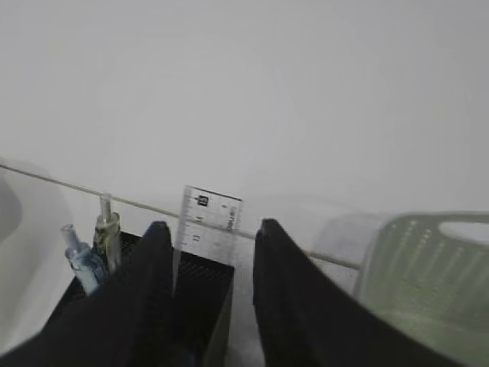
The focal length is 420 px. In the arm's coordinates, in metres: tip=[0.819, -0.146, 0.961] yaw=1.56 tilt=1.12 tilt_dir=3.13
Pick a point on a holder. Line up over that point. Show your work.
Holder: pixel (205, 297)
Going straight down, the gripper lands at: (209, 326)
Offset right in the image: about -0.002 m
Offset up in the image: about 0.014 m
Image right, in the arm's axes = (cos(yaw), sin(yaw)) = (cos(1.56), sin(1.56)) = (0.011, 1.000)
Image up, in the arm's axes = (-sin(yaw), cos(yaw)) = (-1.000, 0.011)
Move = offset right * image right + offset up * image up = -0.002 * (0.011, 1.000) + 0.014 * (-1.000, 0.011) = (-0.014, -0.002) m
New position = tip + move = (0.819, -0.146) + (-0.014, -0.002) = (0.805, -0.148) m
Distance to move = sqrt((-0.014)^2 + (-0.002)^2) = 0.014 m
Lined up before the move (within 0.02 m)? 0.014 < 0.02, so yes
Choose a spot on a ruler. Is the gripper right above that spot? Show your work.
Ruler: pixel (210, 222)
Going straight down, the gripper lands at: (209, 326)
Offset right in the image: about 0.001 m
Offset up in the image: about 0.042 m
Image right, in the arm's axes = (cos(yaw), sin(yaw)) = (cos(1.56), sin(1.56)) = (0.011, 1.000)
Image up, in the arm's axes = (-sin(yaw), cos(yaw)) = (-1.000, 0.011)
Move = offset right * image right + offset up * image up = 0.001 * (0.011, 1.000) + 0.042 * (-1.000, 0.011) = (-0.042, 0.001) m
New position = tip + move = (0.819, -0.146) + (-0.042, 0.001) = (0.777, -0.145) m
Distance to move = sqrt((-0.042)^2 + 0.001^2) = 0.042 m
Lined up (within 0.02 m)? 0.042 >= 0.02, so no
